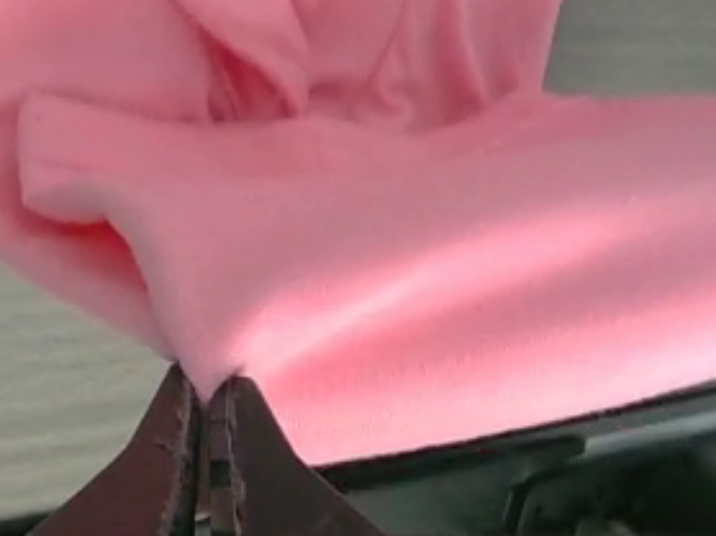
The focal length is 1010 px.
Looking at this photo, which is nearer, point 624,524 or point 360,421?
point 360,421

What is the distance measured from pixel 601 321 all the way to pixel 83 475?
21.6 centimetres

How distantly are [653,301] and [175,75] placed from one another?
0.161 metres

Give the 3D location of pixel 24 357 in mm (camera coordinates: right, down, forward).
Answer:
(-106, 29, 311)

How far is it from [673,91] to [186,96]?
0.741 ft

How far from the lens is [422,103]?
1.131 ft

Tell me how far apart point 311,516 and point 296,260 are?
0.079 metres

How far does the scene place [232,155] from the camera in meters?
0.277

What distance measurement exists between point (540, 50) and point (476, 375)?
0.731 feet

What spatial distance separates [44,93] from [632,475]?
1.177ft

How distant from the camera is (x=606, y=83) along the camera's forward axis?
41.0 cm

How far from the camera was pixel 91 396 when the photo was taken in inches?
13.00

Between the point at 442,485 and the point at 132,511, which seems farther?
the point at 442,485

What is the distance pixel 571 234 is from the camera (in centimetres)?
19.1

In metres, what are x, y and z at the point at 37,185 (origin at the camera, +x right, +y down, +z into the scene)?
(-0.079, -0.020, 0.239)

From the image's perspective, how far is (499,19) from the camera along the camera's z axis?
355mm

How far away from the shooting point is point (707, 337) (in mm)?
200

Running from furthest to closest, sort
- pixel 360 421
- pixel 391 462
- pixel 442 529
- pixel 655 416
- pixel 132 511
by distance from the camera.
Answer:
pixel 655 416, pixel 442 529, pixel 391 462, pixel 360 421, pixel 132 511

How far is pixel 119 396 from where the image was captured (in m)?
0.336

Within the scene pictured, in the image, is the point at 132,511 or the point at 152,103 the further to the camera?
the point at 152,103

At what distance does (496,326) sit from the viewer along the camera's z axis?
0.179 m

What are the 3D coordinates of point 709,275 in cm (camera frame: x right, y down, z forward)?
(6.7, 0.1, 20.2)

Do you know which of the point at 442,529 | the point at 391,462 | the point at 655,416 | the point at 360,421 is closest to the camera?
the point at 360,421
